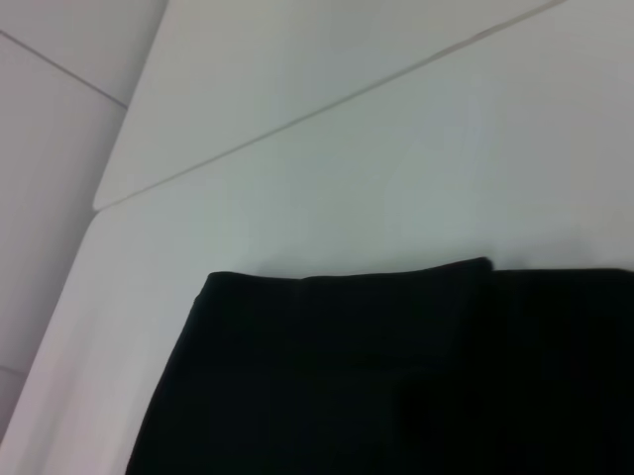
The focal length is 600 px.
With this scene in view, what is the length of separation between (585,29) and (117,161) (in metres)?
0.633

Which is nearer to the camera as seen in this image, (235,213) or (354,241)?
(354,241)

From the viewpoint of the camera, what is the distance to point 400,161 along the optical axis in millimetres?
369

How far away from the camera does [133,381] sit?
1.657ft

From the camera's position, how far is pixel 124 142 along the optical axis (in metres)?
0.808

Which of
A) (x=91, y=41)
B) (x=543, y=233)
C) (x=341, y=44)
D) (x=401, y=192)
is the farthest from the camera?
(x=91, y=41)

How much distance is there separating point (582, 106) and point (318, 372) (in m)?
0.185

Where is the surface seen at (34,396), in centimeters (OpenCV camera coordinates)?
(-31.5, 17.2, 66.3)

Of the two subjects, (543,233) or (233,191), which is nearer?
(543,233)

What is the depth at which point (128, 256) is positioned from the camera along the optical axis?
2.081ft

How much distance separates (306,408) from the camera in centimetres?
30.5

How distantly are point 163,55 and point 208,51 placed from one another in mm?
154

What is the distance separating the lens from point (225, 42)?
0.685m

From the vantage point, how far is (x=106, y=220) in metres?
0.733

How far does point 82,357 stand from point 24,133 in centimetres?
34.7

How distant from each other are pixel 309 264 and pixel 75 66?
2.026 ft

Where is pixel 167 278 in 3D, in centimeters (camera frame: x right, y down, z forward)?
(-13.8, 3.5, 53.9)

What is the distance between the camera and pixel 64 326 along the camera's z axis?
68.6cm

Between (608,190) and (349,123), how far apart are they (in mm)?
208

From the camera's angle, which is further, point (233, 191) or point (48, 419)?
point (48, 419)

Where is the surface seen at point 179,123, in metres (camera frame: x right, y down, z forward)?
(-0.162, -0.133, 0.684)

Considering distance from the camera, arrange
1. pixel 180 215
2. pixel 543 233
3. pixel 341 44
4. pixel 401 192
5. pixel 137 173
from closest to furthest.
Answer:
pixel 543 233, pixel 401 192, pixel 341 44, pixel 180 215, pixel 137 173

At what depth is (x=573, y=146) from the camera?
0.927 feet
